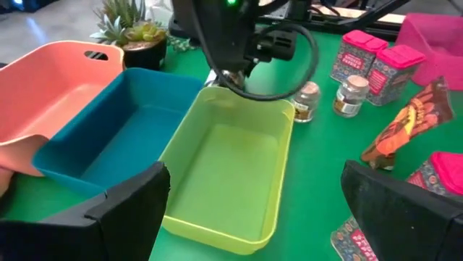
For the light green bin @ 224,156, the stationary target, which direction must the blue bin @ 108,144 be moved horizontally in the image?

right

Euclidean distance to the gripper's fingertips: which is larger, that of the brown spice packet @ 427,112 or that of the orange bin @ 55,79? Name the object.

the orange bin

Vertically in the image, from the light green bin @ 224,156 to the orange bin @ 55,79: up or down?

up

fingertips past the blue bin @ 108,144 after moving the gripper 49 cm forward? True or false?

true

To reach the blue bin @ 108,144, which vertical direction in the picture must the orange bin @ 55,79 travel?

down

